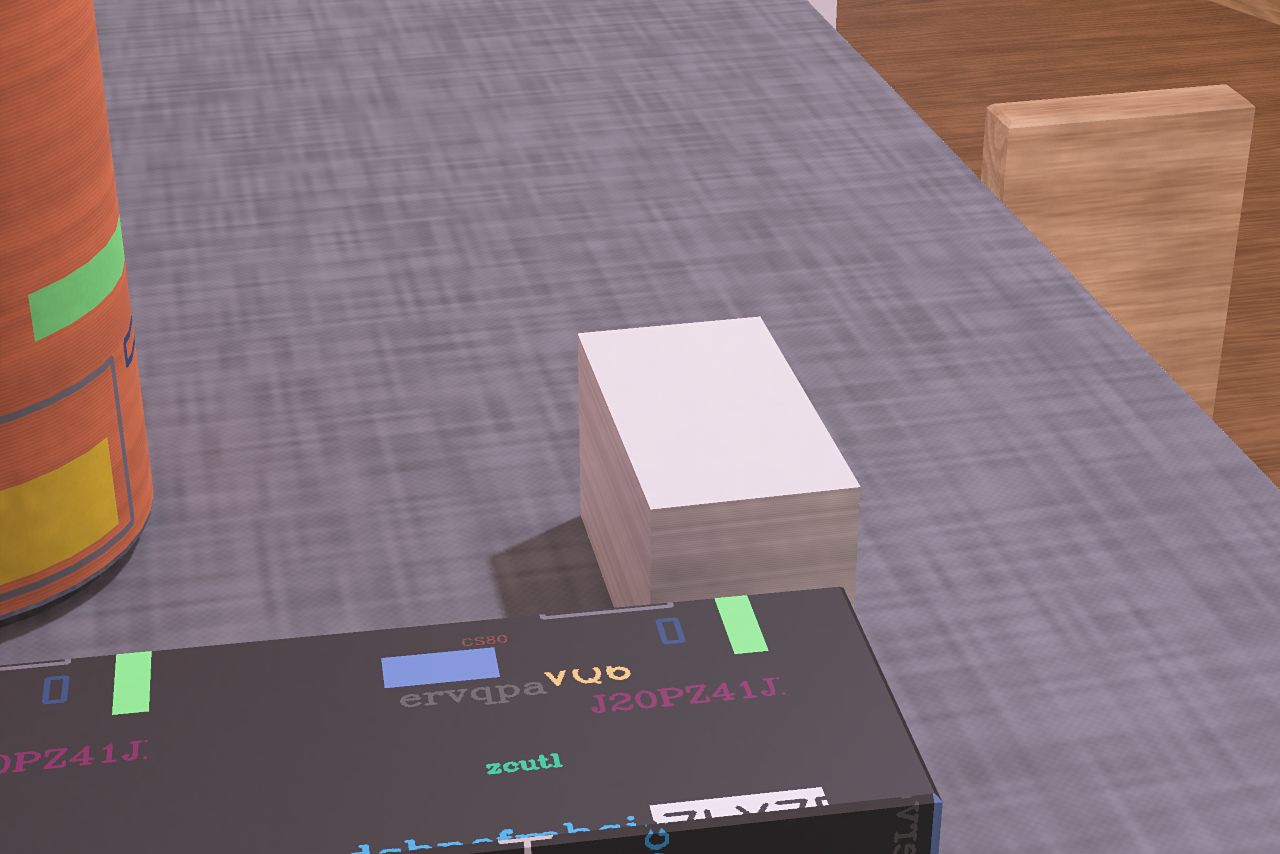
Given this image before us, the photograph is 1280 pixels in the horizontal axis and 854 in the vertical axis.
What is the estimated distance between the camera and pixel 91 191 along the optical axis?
346mm

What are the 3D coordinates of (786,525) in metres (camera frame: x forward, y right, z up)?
(0.329, 0.022, -0.015)

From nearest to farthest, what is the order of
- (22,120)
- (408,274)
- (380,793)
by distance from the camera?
1. (380,793)
2. (22,120)
3. (408,274)

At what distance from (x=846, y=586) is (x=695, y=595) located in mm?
24

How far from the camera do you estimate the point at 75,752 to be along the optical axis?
26.9cm

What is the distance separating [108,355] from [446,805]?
0.129m

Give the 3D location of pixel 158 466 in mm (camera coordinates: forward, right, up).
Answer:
(407, -89, -7)

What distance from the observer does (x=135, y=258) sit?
489mm

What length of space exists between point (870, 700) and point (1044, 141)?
1489 mm

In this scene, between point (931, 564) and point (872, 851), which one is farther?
point (931, 564)

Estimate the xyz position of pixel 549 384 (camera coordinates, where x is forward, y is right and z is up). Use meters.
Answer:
(0.436, -0.018, 0.008)

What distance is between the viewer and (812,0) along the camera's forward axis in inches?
62.99

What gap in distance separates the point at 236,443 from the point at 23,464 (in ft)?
0.234

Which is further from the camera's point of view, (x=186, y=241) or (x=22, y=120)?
(x=186, y=241)

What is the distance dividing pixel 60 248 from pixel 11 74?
1.17 inches

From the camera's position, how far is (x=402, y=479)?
40.3cm

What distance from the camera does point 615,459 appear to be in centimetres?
34.9

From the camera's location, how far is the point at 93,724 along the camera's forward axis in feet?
0.900

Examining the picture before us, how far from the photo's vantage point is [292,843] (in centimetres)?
25.4

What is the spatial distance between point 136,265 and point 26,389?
0.148m

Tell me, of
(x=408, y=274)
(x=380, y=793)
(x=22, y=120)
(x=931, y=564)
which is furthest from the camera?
(x=408, y=274)

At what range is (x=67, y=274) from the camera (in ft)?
1.124

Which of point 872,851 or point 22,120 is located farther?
point 22,120
